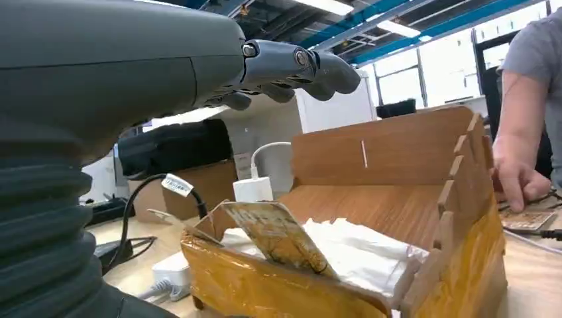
> If I'm looking through this camera, how far away is point (167,293)? Answer in a sentence.
As far as I can tell, point (167,293) is 29.0 cm from the camera.
> Ranking point (283,265) and point (450,284) by distance from the camera, which comes out farther? Answer in a sentence.
Between point (283,265) and point (450,284), the more distant from the lens is point (283,265).
> Compute the depth of point (129,137) in camera coordinates. Answer in a sentence.
The distance from the camera to point (129,137) is 72.6 cm.
> How much distance separates the camera from point (472,254)? Answer in a sentence.
Point (472,254) appears at a camera distance of 15.9 cm.
> Verify: point (486,225) has smaller depth from the camera than point (261,192).
Yes
